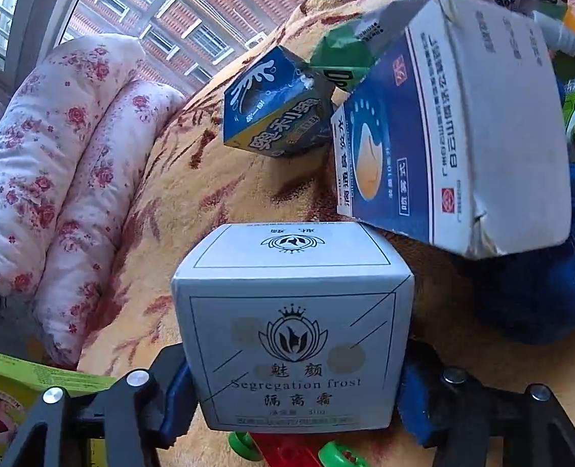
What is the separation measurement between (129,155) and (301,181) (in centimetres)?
39.0

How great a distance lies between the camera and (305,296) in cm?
7.5

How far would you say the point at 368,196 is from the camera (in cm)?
10.3

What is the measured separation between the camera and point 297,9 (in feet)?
1.289

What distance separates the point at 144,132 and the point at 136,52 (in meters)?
0.195

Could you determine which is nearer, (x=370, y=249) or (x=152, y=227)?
(x=370, y=249)

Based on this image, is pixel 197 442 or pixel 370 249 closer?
pixel 370 249

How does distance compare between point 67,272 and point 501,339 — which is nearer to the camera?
point 501,339

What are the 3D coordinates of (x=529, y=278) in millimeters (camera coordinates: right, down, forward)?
(61, 11, 60)

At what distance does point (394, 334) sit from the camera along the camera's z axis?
0.078 m

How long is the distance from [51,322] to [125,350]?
0.619 ft

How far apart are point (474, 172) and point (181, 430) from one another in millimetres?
90

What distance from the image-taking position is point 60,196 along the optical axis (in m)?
0.374

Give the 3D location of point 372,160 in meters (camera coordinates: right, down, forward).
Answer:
(0.026, -0.023, 0.094)

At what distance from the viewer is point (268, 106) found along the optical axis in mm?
181

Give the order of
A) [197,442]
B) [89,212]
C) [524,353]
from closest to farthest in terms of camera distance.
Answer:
[524,353] → [197,442] → [89,212]

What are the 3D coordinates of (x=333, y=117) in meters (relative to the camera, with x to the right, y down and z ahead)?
(0.022, -0.055, 0.140)

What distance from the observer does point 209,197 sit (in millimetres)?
284

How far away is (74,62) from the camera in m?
0.398

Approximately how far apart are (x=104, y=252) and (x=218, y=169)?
0.260 m

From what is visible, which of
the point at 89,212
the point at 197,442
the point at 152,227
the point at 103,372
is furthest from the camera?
the point at 89,212

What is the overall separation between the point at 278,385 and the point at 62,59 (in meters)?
0.626

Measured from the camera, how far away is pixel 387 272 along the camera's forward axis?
7.5cm
